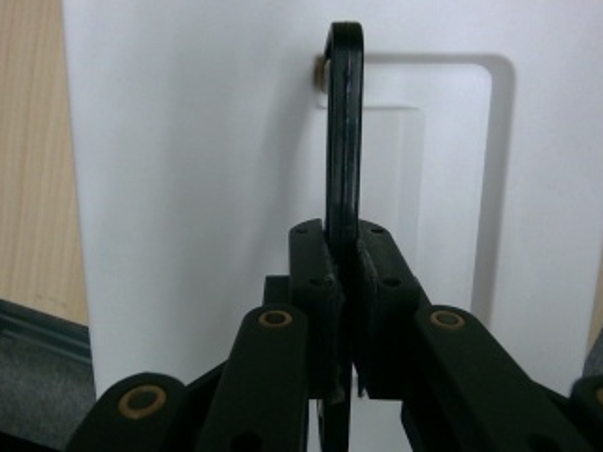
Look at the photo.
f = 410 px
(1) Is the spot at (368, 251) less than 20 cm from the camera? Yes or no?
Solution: Yes
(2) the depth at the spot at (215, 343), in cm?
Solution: Approximately 14.1 cm
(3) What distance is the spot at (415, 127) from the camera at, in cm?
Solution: Approximately 11.7 cm
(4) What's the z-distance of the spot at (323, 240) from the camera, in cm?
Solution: Approximately 9.6 cm
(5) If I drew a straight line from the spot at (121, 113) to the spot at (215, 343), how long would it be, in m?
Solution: Approximately 0.080 m
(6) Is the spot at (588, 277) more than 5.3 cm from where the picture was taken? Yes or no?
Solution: Yes
